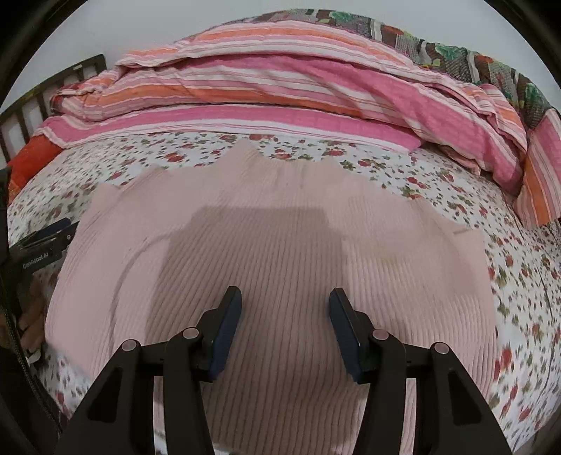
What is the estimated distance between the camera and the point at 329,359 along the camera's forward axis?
0.099m

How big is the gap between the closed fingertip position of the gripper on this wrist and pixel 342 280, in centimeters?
3.8

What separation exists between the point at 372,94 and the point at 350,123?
0.241 ft

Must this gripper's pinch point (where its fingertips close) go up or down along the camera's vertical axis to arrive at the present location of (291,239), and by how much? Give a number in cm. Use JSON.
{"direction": "up", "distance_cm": 3.6}

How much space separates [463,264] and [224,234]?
8.11 inches

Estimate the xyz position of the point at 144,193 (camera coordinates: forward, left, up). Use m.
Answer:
(0.194, 0.151, 0.049)

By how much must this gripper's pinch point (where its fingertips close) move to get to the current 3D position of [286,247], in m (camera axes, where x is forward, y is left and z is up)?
(0.026, 0.000, 0.030)

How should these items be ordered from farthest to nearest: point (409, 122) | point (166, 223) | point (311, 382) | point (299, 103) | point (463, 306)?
1. point (299, 103)
2. point (409, 122)
3. point (166, 223)
4. point (463, 306)
5. point (311, 382)

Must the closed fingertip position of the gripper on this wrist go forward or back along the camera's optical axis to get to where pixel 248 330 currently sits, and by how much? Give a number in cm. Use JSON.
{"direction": "back", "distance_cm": 1.9}

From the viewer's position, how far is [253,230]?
166mm

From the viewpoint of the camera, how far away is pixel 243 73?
320mm

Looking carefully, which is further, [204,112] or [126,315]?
[204,112]

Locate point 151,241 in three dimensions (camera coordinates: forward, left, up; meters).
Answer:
(0.148, 0.105, -0.002)

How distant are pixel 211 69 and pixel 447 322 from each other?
522 millimetres

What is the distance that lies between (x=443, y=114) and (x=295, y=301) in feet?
1.391

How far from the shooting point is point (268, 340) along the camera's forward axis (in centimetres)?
10.7

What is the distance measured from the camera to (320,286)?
133mm

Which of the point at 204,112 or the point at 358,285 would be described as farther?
the point at 204,112

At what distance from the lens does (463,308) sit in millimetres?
112

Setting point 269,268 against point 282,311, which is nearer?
point 282,311

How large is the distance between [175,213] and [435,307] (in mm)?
220

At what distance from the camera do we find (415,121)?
0.987 feet

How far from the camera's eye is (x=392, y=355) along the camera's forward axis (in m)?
0.063

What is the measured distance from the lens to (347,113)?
35.6 centimetres

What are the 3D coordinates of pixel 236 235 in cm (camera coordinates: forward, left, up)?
(16.0, 3.7, 0.2)

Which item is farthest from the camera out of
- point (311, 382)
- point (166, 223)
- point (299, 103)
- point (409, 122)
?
point (299, 103)

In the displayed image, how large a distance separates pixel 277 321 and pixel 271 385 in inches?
1.47
